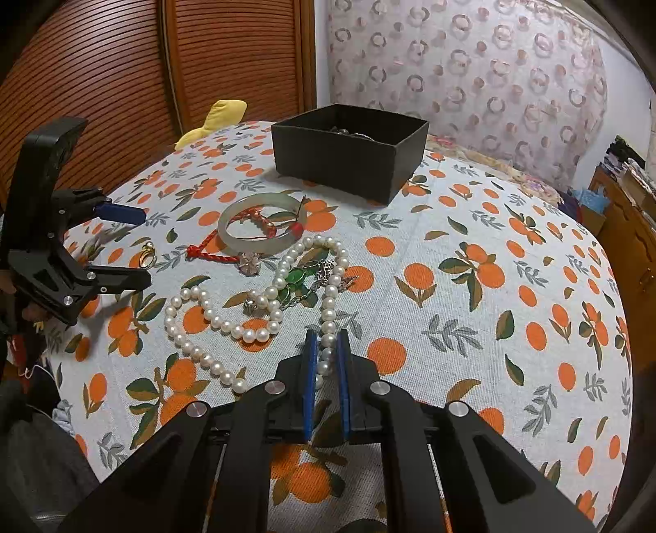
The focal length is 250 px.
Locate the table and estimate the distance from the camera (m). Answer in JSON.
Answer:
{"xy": [472, 230], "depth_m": 0.192}

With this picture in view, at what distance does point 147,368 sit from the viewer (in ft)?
0.38

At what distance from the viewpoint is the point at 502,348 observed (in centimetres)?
12.2

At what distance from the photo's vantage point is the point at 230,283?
0.16 meters

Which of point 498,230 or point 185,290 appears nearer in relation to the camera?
point 185,290

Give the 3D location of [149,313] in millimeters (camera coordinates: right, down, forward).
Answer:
(-122, 25, 142)

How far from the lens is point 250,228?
0.638 feet

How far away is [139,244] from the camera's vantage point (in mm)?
189

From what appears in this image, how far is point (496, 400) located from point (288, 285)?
142 millimetres

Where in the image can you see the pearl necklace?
(213, 316)

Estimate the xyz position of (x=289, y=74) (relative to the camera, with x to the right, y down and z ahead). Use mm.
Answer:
(-183, -1012, 951)

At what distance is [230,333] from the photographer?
135 millimetres

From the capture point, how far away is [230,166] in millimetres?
279

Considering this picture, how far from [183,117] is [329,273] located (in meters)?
0.89

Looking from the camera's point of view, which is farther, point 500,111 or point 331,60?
point 331,60

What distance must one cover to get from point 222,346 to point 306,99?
57.67 inches

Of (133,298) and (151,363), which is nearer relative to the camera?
(151,363)

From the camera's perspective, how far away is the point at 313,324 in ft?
0.45

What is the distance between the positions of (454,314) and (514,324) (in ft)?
0.16
